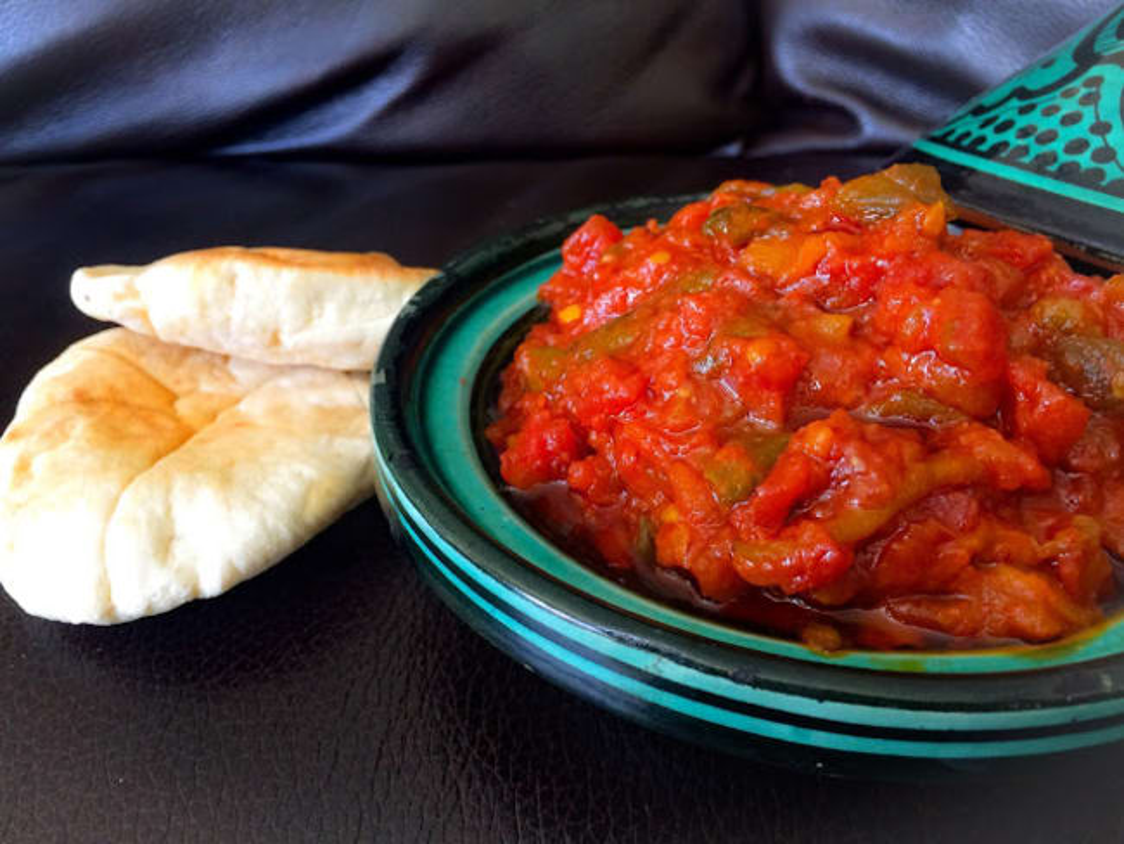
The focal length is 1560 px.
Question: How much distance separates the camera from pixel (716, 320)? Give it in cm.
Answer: about 46.1 cm

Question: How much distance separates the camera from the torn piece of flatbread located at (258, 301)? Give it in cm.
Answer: about 54.0 cm

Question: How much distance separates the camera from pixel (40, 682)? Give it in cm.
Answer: about 48.3 cm

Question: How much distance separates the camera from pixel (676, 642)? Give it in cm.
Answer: about 39.4 cm

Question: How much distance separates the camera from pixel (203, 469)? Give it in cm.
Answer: about 49.7 cm

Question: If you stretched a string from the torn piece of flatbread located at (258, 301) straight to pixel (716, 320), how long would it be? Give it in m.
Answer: about 0.171 m

